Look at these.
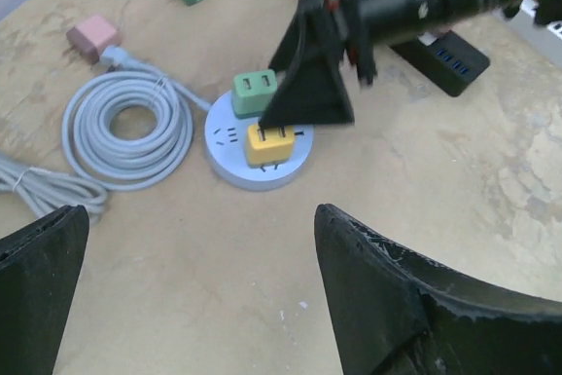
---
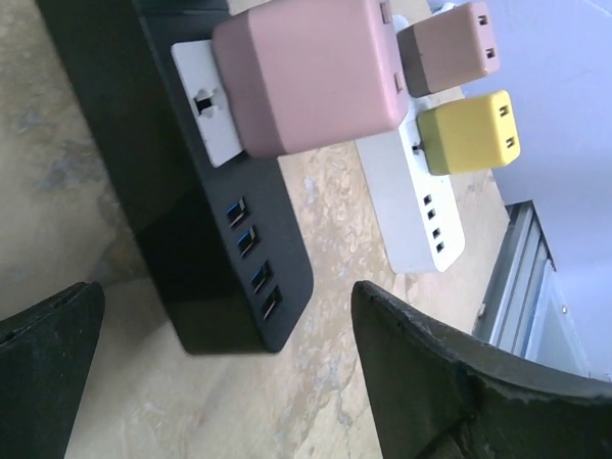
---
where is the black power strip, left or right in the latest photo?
Left.
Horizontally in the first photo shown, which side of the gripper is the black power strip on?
Right.
